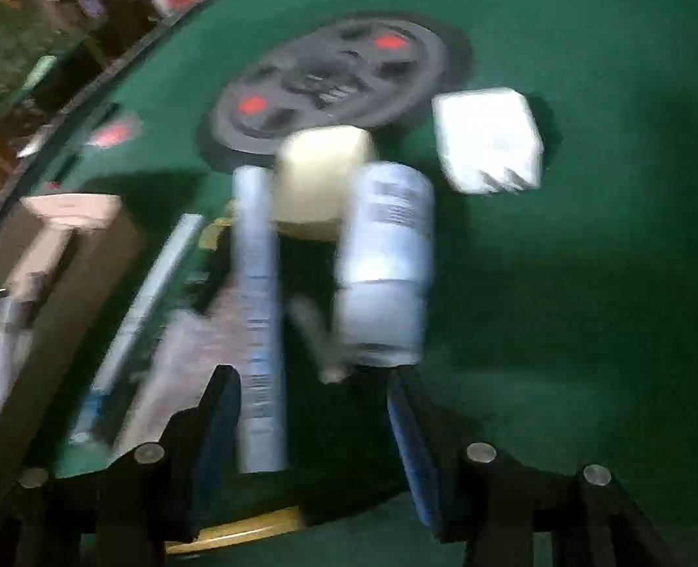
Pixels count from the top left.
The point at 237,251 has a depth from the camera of 6.9 in.
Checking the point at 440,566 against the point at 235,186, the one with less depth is the point at 440,566.
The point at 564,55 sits 8.5 in from the camera.
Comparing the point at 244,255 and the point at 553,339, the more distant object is the point at 244,255.
